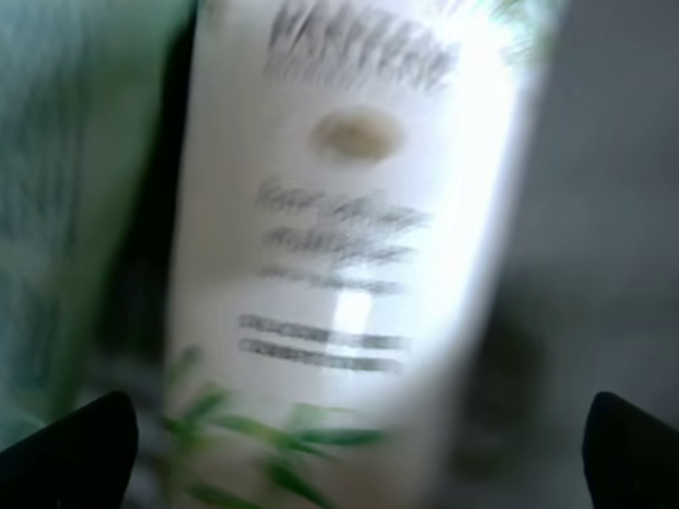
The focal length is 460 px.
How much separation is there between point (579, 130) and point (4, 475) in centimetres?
12.0

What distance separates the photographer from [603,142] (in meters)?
0.100

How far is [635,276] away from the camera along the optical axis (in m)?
0.105

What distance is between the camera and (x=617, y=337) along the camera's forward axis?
10.8 cm

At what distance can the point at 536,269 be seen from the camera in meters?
0.106

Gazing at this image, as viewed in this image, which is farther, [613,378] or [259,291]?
[613,378]

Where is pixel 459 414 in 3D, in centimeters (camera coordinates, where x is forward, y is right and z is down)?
(11.4, 3.0, 4.0)

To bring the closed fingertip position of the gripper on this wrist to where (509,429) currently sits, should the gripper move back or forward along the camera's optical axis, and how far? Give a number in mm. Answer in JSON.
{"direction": "forward", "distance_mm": 19}

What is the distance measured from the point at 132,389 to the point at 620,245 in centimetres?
12.3

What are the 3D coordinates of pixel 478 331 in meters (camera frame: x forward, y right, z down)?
(0.110, 0.034, 0.019)

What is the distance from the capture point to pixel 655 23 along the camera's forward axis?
9.5cm

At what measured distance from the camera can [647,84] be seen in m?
0.097

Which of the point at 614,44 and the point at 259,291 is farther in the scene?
the point at 614,44

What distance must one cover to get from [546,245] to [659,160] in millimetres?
31

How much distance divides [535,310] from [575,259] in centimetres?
1.5

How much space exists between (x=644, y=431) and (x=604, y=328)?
3.8cm

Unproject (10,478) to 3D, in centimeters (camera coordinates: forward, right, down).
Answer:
(6.4, -4.5, 3.1)

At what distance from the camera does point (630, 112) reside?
0.099 m

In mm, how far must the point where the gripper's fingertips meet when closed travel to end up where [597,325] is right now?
63

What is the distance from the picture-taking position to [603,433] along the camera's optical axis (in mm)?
86

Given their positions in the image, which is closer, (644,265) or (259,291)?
(259,291)

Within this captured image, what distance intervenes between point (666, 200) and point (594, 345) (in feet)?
0.123

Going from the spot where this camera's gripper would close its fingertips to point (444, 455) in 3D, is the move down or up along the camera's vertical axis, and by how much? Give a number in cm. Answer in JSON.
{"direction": "down", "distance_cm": 1.8}

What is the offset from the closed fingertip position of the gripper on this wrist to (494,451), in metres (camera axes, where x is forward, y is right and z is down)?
(0.020, 0.037, 0.016)

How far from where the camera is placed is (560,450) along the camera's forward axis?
0.114 meters
